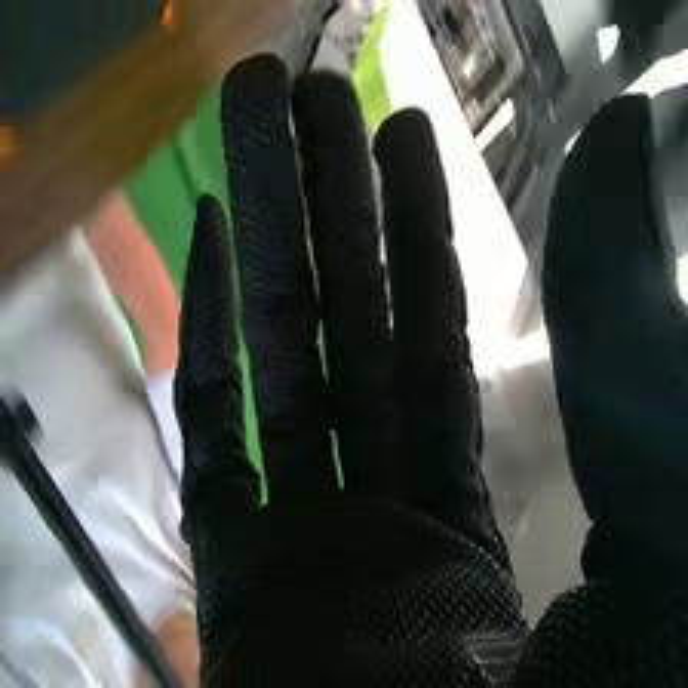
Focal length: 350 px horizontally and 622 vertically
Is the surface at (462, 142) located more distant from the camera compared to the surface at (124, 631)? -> yes
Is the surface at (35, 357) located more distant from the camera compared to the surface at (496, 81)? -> no
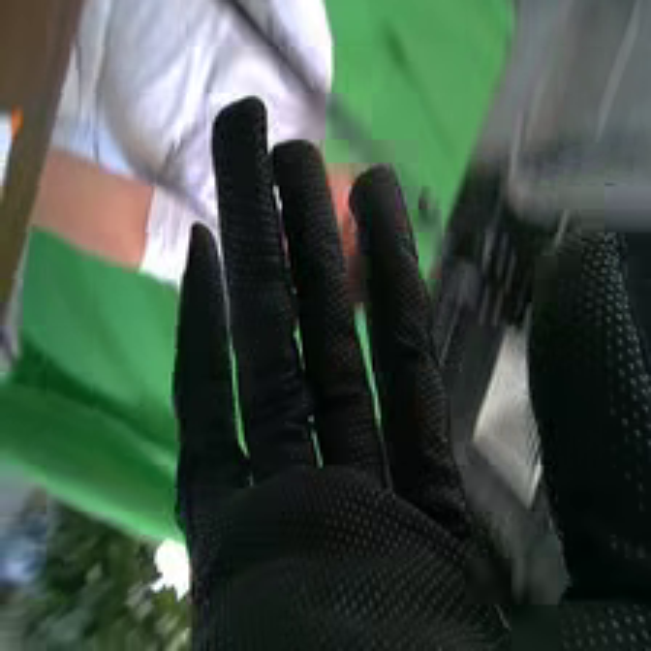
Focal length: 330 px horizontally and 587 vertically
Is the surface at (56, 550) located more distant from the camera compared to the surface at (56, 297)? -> yes
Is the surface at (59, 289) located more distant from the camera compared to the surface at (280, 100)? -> yes
